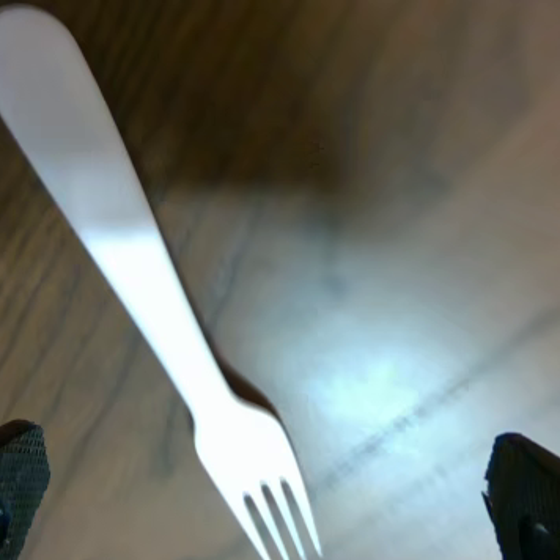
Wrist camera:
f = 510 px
Prompt: How much up or down, in gripper terms, separates the jaws' aim from the fork at (32, 65)? Reply in plain English.
Response: Estimate: 0.068 metres up.

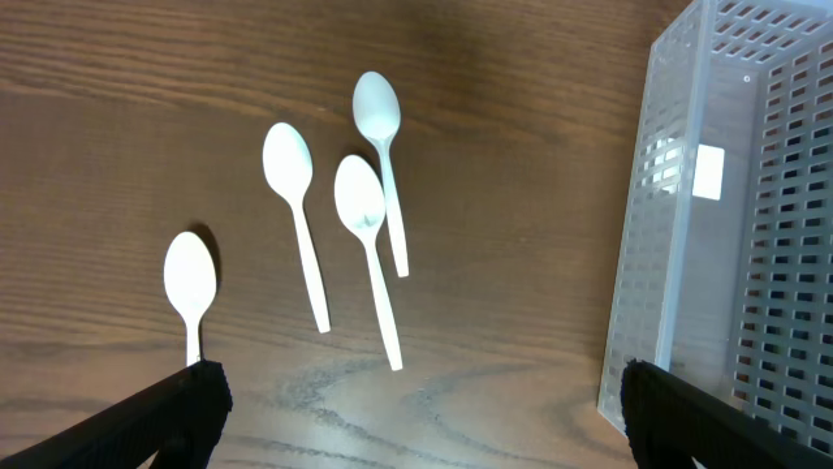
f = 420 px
Prompt: How much up or down, in gripper terms, separates the jaws' aim from the white plastic spoon at (378, 116)? Reply in plain English.
Response: Estimate: 0.009 metres up.

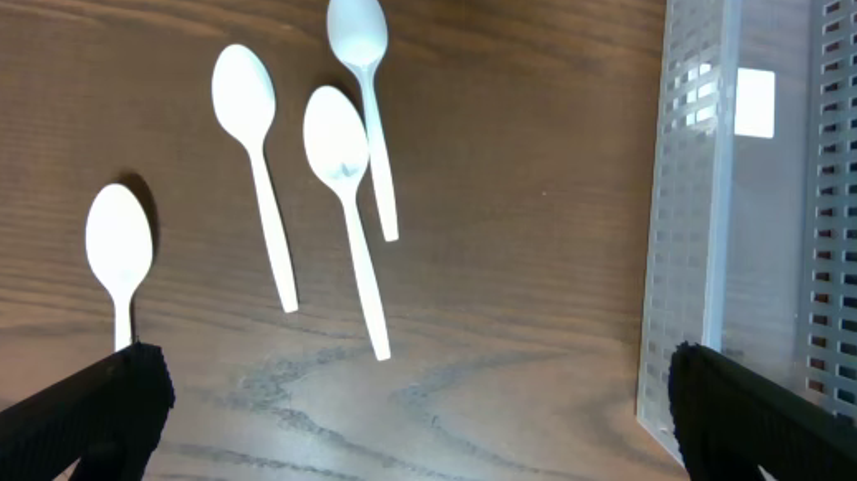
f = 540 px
Prompt: How much up or down, in gripper terms, separates the jaws' aim from the white plastic spoon at (354, 19)? Reply in plain English.
Response: Estimate: 0.017 metres up.

